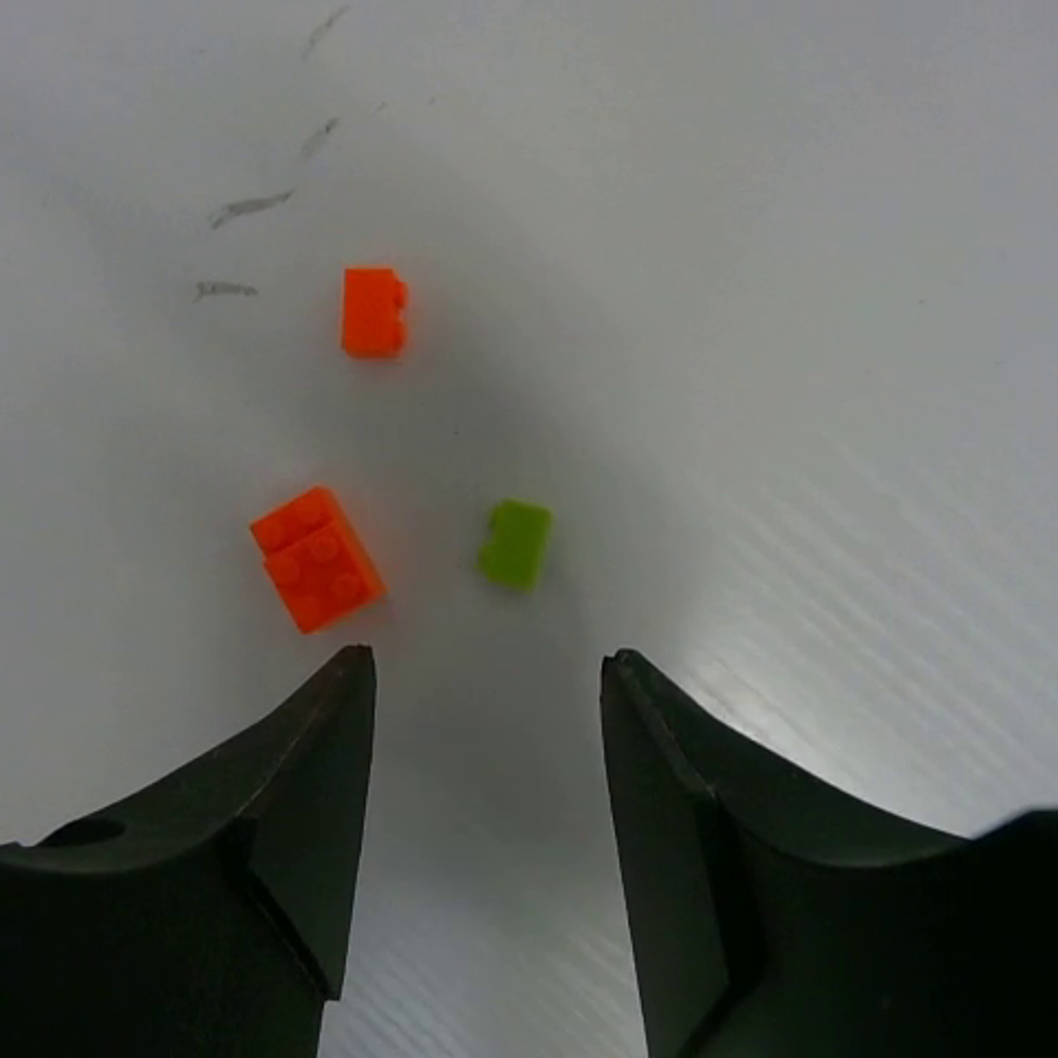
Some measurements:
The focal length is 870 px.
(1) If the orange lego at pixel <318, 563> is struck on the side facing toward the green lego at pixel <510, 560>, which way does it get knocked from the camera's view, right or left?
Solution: left
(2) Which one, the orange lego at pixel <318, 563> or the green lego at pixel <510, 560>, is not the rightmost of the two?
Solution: the orange lego
